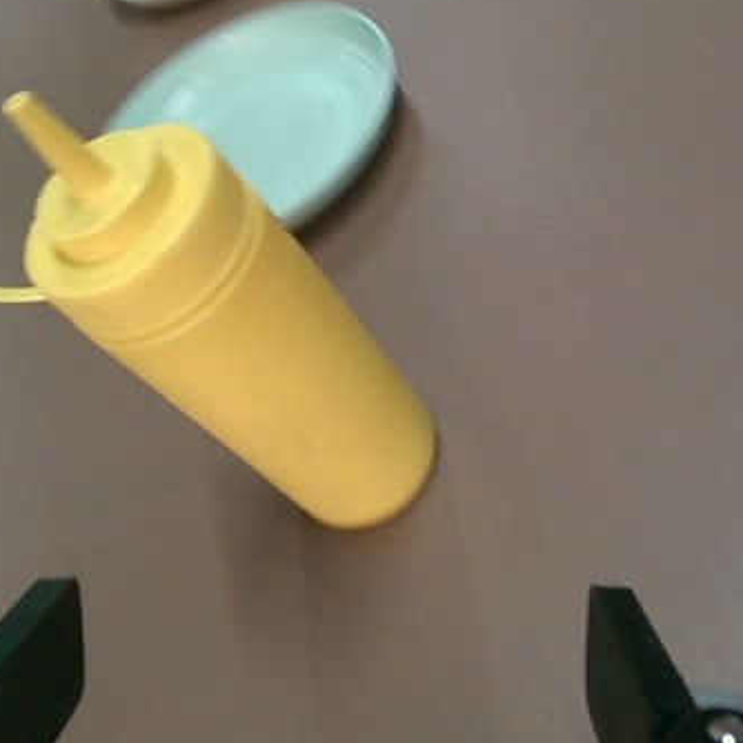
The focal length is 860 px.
**How much should the hand move in the plane at right angles to the fingers to point right at the yellow bottle at (159, 252) (centimetres)?**
4.6 centimeters to the left, then 6.3 centimeters up

**How big is the sideways gap from the hand to the mint-green plate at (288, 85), and which way (centimetres)?**
5.3 centimeters to the left

**Quick check: fingertips to the mint-green plate, along the approach axis, how far (centimetres)?**
about 38.0 centimeters

**How big a vertical shift, in the end effector's frame, aims the gripper at the mint-green plate (centimetres)?**
14.2 centimeters up

